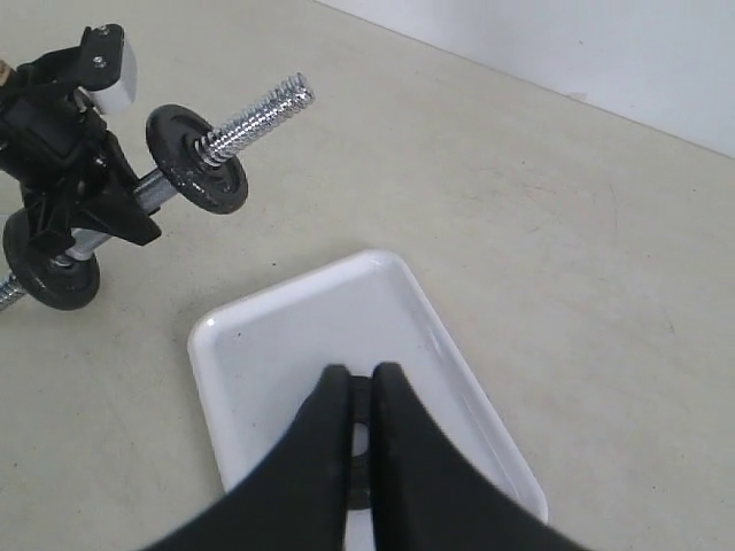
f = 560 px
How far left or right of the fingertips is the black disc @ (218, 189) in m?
0.093 left
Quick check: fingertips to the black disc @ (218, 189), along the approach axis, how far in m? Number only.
0.263
